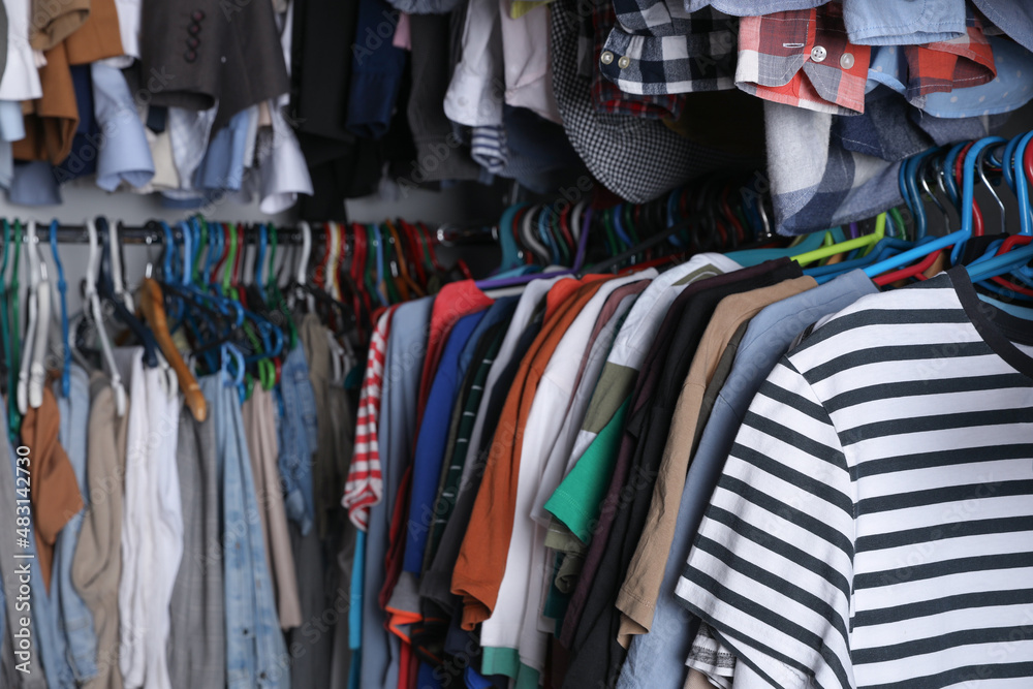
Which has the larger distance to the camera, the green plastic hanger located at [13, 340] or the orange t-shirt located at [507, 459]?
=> the green plastic hanger
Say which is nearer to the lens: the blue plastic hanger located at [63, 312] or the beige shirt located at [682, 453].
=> the beige shirt
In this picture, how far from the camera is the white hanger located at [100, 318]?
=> approximately 1468 mm
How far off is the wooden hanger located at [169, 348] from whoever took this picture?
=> approximately 1460 mm
